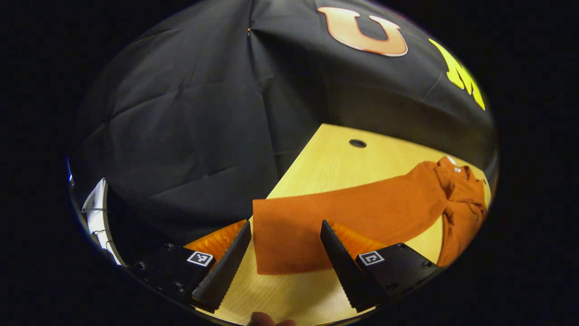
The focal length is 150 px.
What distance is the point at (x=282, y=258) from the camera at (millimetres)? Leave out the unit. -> 133
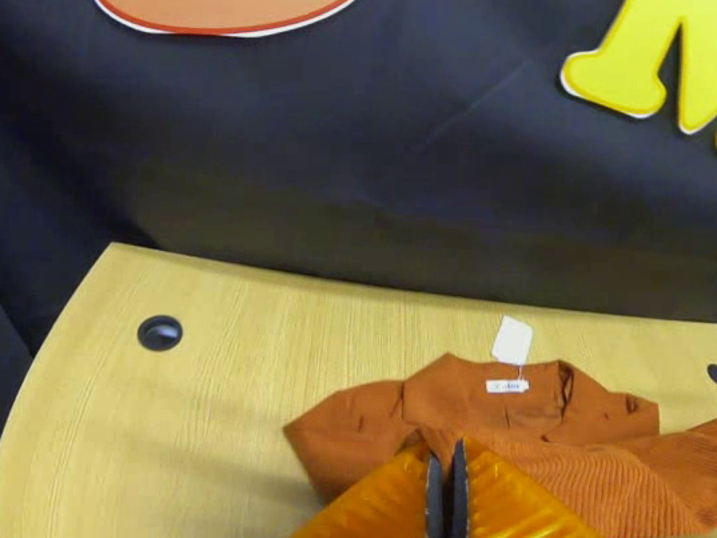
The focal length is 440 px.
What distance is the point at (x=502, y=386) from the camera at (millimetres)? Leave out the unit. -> 431
